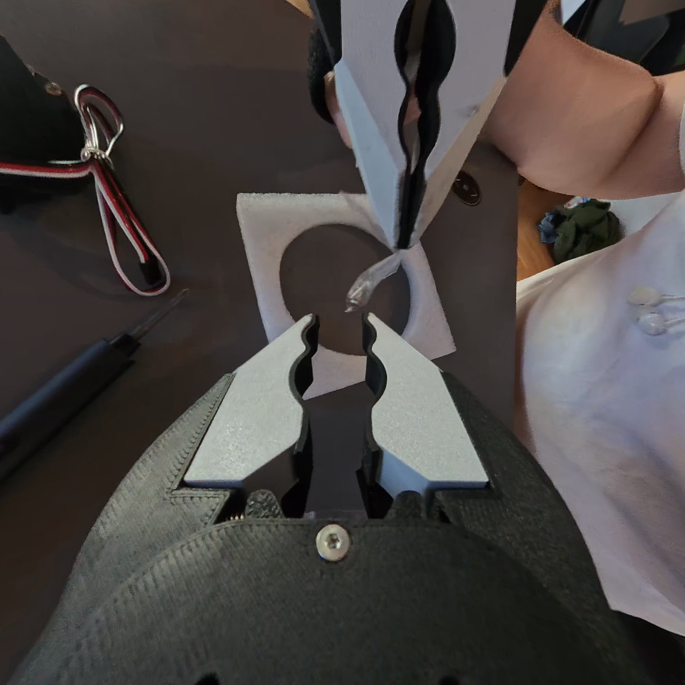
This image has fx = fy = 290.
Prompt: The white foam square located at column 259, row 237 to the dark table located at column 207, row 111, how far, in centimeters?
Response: 9.2 centimeters

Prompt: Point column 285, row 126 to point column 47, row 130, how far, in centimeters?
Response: 12.6 centimeters

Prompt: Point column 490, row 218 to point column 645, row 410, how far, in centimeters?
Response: 18.2 centimeters

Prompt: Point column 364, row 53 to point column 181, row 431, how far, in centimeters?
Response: 13.2 centimeters

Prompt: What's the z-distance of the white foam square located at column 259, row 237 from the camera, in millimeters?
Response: 157 millimeters

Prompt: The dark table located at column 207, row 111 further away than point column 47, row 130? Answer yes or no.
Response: yes

